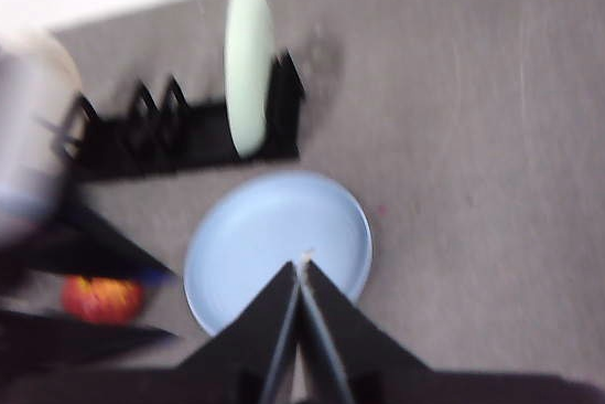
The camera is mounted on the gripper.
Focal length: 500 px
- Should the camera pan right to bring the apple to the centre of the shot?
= no
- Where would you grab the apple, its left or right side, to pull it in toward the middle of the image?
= right
